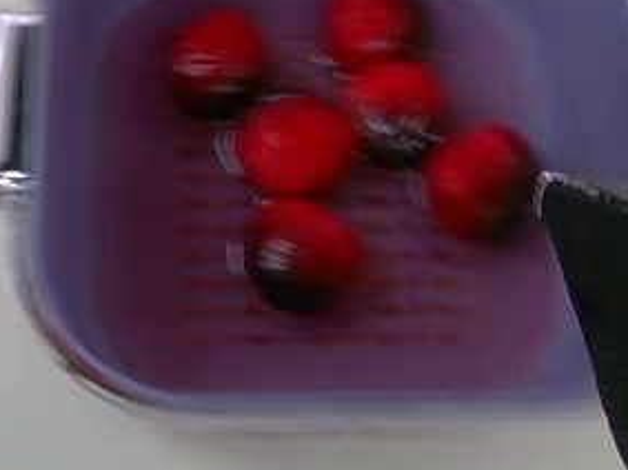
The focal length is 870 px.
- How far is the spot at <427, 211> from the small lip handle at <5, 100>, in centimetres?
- 12.4 centimetres.
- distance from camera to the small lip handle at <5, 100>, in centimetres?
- 18.6 centimetres.
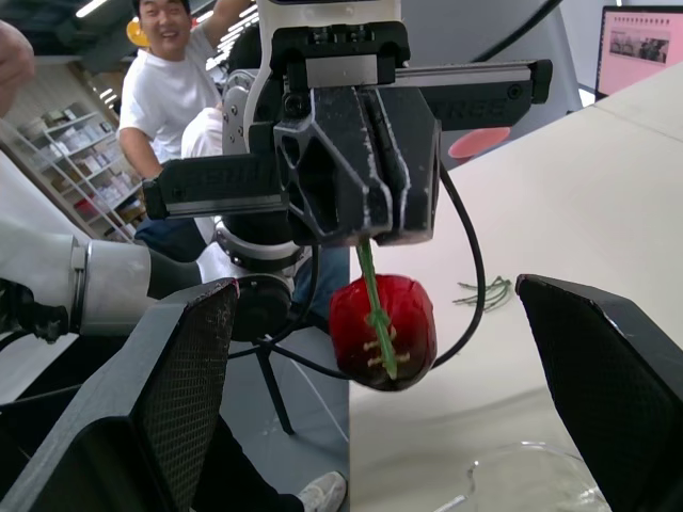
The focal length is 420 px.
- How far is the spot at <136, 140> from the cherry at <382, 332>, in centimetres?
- 147.1 centimetres.
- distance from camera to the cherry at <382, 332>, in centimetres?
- 9.8 centimetres.
